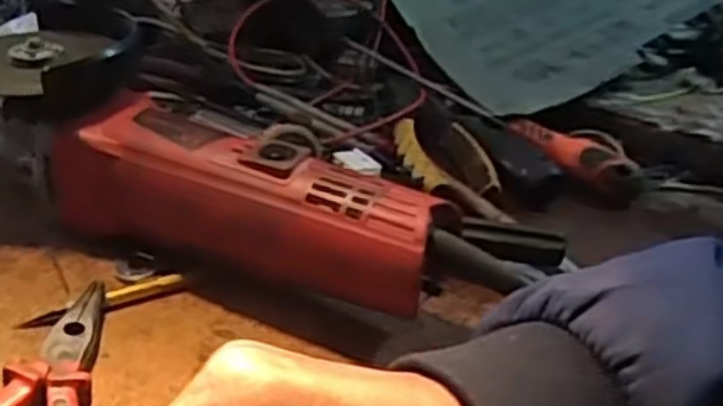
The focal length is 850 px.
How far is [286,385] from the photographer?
0.226 meters

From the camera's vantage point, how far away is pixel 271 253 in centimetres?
37.6

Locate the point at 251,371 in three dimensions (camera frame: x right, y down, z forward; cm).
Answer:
(-3.0, 4.6, 22.7)

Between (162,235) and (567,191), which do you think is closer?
(162,235)

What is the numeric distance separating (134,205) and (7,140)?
91mm

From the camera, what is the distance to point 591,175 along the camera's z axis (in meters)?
0.542

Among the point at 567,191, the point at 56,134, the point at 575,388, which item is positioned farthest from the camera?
the point at 567,191

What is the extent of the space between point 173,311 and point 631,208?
0.964ft

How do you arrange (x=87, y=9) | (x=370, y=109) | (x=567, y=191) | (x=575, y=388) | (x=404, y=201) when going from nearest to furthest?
(x=575, y=388) → (x=404, y=201) → (x=567, y=191) → (x=370, y=109) → (x=87, y=9)

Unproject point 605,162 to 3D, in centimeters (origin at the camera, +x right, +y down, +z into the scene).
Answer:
(14.3, -2.4, 54.5)

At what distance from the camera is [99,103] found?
411mm

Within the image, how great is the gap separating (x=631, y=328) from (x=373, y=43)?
423 millimetres

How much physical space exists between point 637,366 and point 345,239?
5.49 inches

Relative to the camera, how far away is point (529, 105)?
1.920ft

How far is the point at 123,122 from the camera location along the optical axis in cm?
40.8

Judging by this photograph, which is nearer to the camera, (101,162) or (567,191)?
(101,162)

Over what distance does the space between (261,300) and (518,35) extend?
332 millimetres

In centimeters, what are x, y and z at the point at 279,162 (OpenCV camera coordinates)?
(-3.8, -1.8, 38.3)

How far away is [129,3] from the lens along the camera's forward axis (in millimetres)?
728

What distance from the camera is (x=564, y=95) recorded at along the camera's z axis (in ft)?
1.939

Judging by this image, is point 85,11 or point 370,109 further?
point 85,11

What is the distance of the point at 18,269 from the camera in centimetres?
39.8

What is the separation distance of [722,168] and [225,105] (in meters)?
0.324
